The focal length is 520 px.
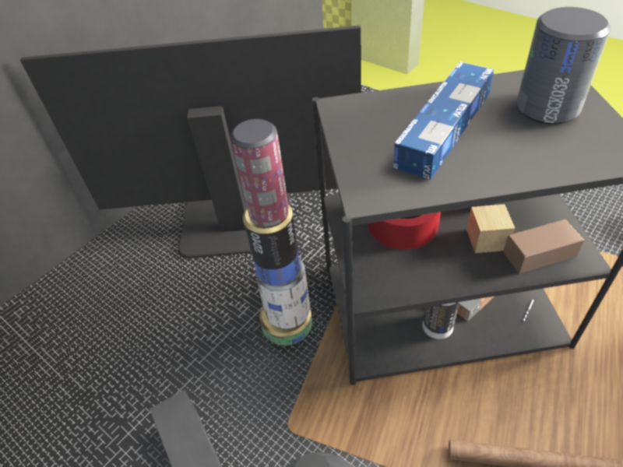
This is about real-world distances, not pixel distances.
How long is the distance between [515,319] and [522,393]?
123 mm

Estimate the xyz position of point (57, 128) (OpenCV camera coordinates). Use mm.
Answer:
(-423, -176, 858)

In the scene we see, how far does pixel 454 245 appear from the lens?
0.723m

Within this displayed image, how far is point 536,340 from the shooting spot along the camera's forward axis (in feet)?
2.647

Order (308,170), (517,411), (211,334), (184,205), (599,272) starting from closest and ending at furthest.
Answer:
(599,272) → (517,411) → (211,334) → (308,170) → (184,205)

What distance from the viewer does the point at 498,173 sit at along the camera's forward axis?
0.559 meters

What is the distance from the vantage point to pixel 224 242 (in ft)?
3.291

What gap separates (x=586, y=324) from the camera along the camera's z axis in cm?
75.3

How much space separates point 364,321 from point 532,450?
301mm

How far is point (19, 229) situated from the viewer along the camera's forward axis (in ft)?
2.998

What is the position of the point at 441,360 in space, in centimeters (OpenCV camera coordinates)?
(20.0, 19.7, 79.6)

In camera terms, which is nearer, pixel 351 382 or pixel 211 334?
pixel 351 382

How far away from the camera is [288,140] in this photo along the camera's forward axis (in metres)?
0.899

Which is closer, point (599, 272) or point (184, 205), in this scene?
point (599, 272)

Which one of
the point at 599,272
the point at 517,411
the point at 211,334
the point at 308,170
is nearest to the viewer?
the point at 599,272

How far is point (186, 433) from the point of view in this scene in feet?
2.283

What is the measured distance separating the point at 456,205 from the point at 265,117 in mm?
429

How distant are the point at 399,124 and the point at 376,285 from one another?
21.1cm

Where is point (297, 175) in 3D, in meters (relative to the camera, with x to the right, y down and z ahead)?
(-0.025, -0.108, 0.958)

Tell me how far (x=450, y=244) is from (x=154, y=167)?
537 millimetres

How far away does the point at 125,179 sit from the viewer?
946mm

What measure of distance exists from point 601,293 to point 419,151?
364 mm

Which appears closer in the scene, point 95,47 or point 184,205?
point 95,47
